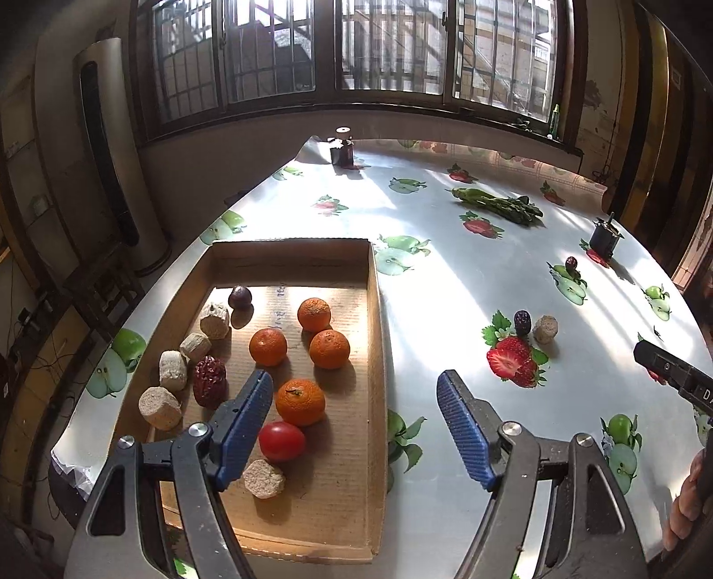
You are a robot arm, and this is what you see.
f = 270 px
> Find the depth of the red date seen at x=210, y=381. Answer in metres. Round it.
0.19m
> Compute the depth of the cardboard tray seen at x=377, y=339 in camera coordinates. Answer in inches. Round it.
9in
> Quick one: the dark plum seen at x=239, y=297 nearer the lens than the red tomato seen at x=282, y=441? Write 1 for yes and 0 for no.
0
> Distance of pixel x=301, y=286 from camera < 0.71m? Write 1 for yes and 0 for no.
1
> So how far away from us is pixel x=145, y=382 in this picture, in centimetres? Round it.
18cm
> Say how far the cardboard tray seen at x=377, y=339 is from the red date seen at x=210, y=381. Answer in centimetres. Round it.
14cm
